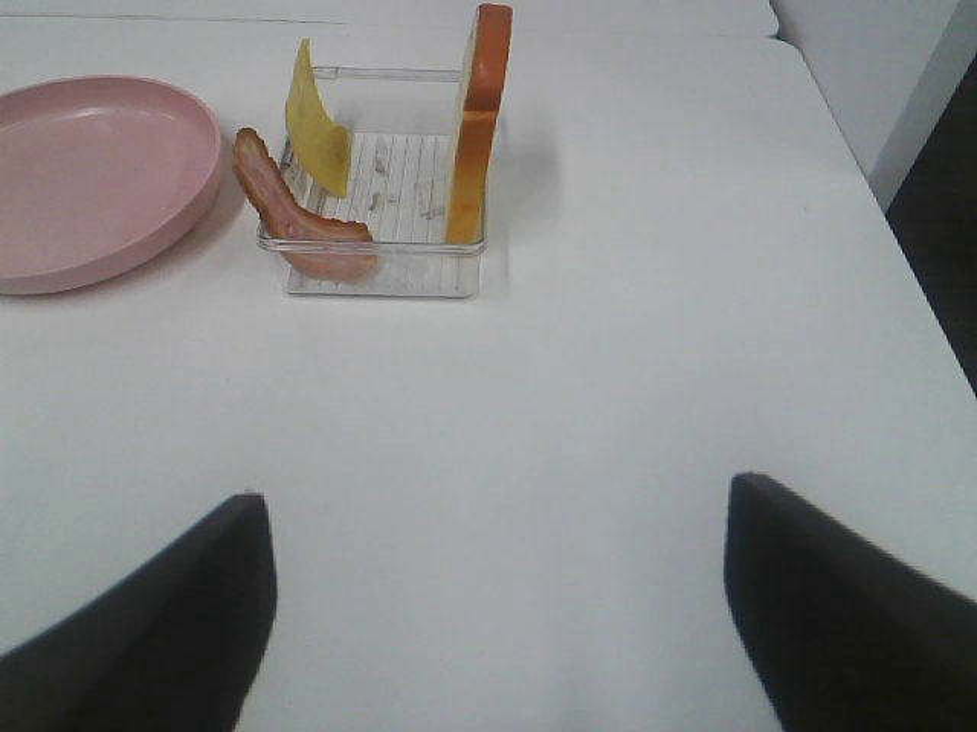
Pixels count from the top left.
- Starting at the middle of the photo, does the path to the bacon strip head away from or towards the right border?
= away from
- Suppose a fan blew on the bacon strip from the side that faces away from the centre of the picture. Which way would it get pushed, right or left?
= right
